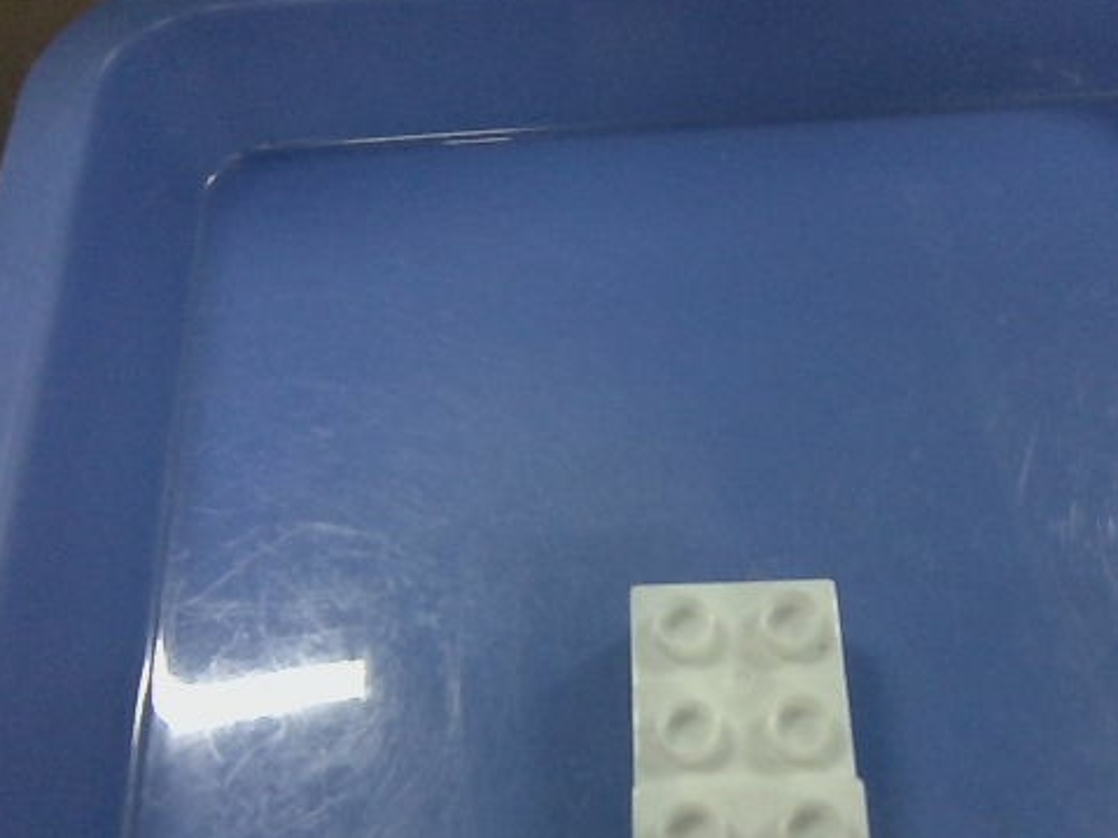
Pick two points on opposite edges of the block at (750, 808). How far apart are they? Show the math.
Real span ≈ 3.2 cm
Edges: (634, 812), (865, 806)
Apparent span = √((865 - 634)² + (812 - 806)²) = 231 px
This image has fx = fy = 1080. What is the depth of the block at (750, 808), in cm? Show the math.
Depth = focal length · real span / apparent span = 1080 · 3.2 / 231 = 15.0 cm
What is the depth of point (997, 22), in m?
0.23
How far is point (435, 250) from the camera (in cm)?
22.1
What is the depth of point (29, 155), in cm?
19.5
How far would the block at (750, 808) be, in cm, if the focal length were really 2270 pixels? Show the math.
Depth = focal length · real span / apparent span = 2270 · 3.2 / 231 = 31.4 cm
